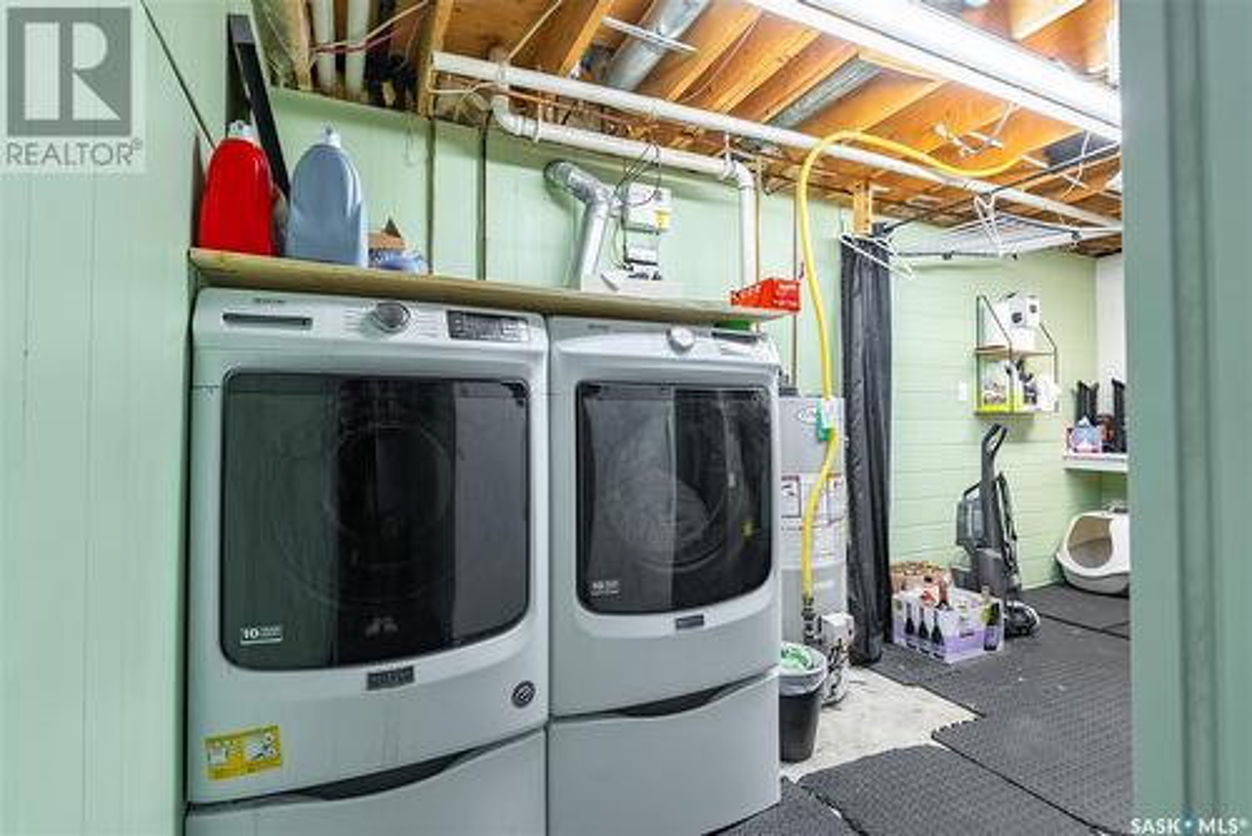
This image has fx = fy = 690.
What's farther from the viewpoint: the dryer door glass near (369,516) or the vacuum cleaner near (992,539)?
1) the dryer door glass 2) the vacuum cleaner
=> 2)
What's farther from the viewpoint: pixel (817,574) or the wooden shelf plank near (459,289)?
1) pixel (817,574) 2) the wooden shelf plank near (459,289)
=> 1)
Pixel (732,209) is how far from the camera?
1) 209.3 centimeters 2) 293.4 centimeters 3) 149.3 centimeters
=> 2)
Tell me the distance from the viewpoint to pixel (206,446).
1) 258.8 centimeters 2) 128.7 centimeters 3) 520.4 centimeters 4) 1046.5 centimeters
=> 2)
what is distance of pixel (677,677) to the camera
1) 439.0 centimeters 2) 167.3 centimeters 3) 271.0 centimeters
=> 2)
